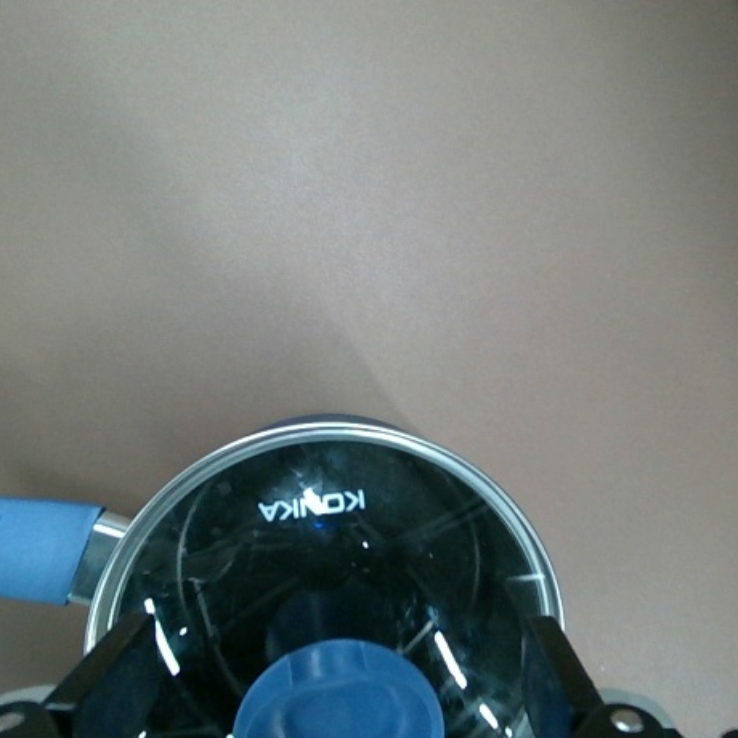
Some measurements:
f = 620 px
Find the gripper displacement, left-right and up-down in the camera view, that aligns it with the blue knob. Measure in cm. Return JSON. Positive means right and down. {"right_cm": -0.2, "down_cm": 3.6}
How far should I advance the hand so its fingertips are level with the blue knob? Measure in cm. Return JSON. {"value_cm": 1.7}
